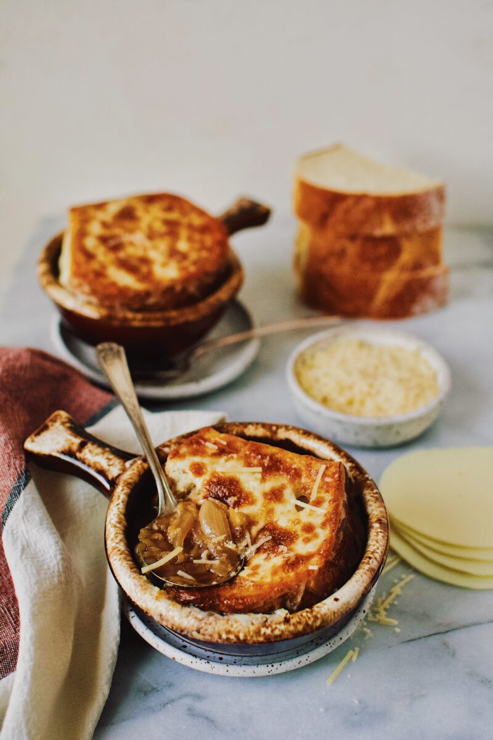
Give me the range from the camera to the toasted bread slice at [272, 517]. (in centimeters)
Around 45.9 cm
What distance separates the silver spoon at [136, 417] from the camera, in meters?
Around 0.519 m
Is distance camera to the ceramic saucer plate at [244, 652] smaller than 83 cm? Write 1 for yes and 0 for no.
1
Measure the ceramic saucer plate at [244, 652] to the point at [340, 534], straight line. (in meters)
Around 0.067 m
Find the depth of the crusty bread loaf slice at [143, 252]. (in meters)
Around 0.636 m
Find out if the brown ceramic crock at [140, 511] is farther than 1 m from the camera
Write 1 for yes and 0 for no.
0
